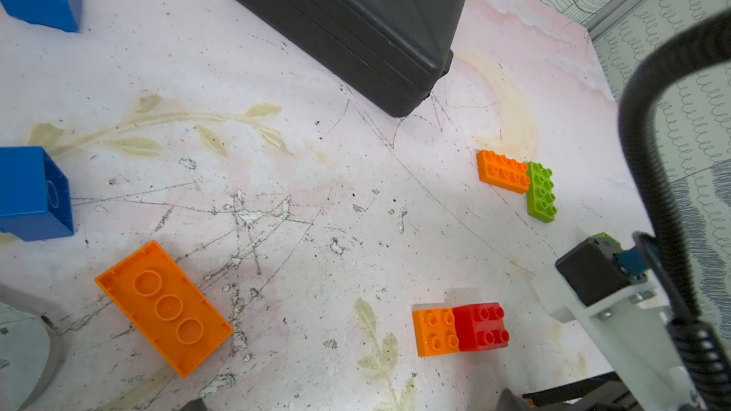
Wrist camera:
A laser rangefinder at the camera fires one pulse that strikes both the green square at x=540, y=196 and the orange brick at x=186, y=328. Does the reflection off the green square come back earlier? No
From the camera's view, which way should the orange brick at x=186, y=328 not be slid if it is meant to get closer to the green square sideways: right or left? Left
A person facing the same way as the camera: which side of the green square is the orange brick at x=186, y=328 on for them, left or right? Left
